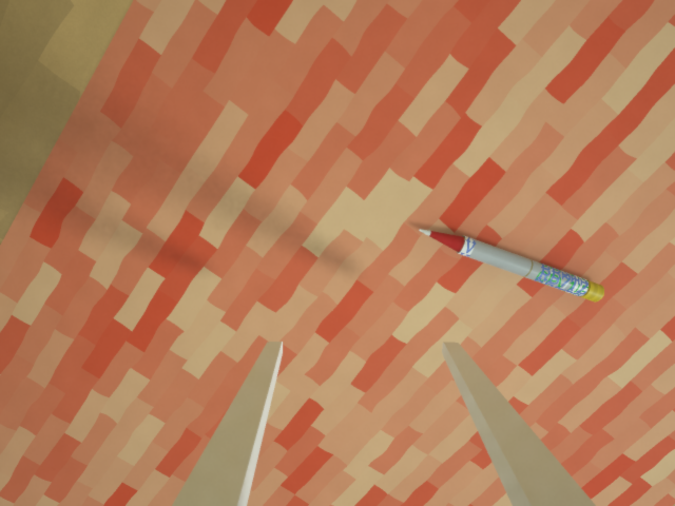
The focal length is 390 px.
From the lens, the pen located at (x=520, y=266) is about 7 in away.
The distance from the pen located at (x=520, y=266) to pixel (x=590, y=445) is 5 in.
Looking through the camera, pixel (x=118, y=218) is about 7 in away.
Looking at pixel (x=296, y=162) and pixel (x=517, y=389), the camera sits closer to pixel (x=296, y=162).
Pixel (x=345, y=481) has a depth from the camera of 9 in.
